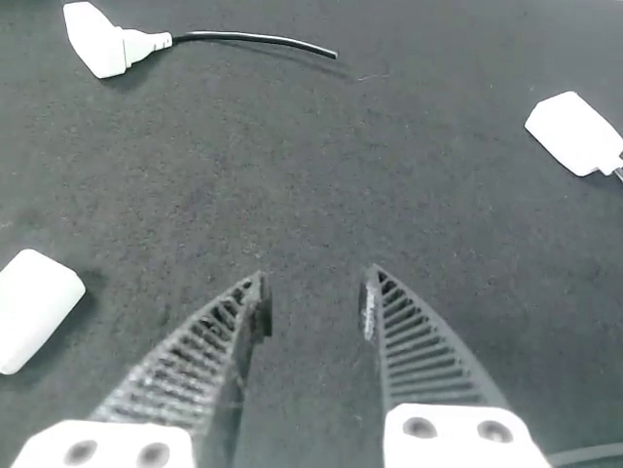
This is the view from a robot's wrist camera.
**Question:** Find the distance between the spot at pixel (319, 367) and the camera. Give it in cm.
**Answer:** 19.5

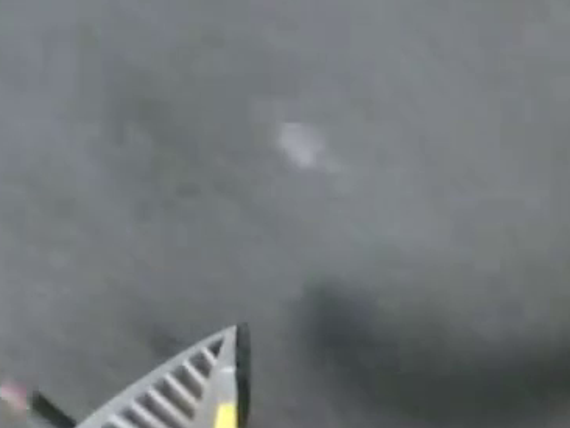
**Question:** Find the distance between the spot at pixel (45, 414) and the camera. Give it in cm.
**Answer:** 17.4

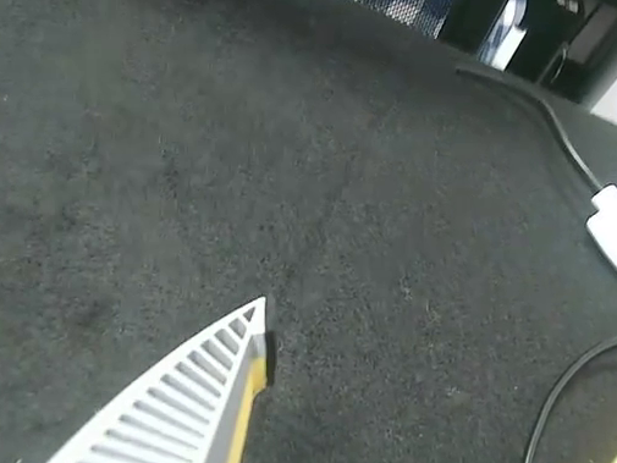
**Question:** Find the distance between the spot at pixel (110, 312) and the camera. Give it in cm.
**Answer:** 18.0

